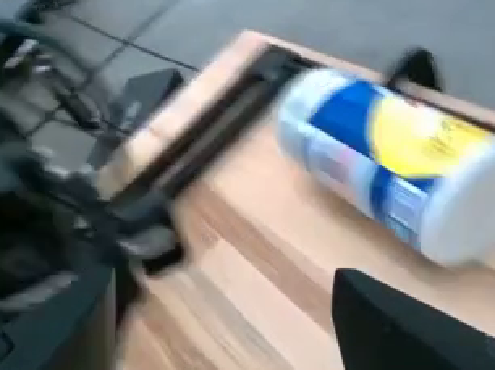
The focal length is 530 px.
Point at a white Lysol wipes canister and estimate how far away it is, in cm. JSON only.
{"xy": [431, 175], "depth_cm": 38.9}
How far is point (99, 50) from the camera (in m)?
3.176
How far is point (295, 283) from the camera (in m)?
0.519
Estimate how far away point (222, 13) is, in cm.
269.5
